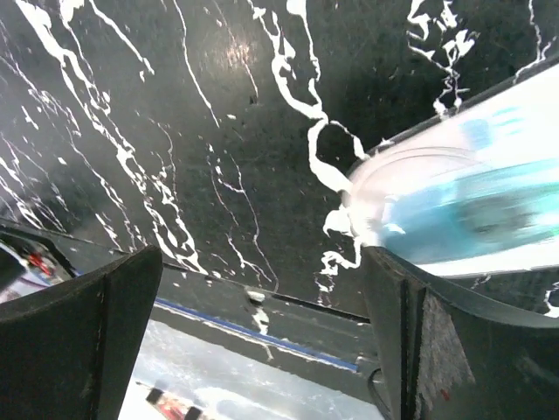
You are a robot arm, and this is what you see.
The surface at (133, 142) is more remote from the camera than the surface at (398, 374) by 9.4 cm.
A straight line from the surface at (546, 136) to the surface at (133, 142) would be 19.6 cm long.
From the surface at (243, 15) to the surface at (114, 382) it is 13.1 cm.
